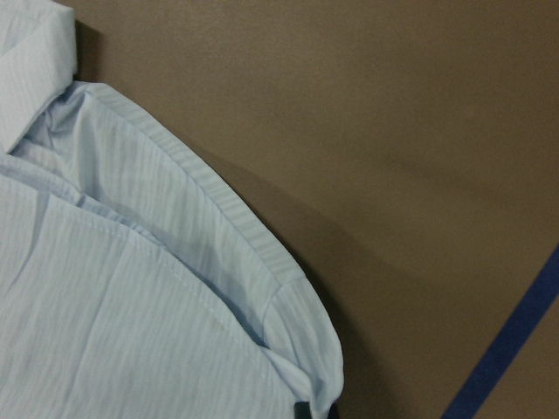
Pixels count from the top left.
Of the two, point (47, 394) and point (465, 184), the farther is point (47, 394).
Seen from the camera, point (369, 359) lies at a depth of 18.5 cm.
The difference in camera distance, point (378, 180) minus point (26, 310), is -5.5 cm.
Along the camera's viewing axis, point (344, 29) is 18.5 cm out.
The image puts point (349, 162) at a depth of 18.6 cm.
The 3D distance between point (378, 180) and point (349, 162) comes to 1.5 cm.
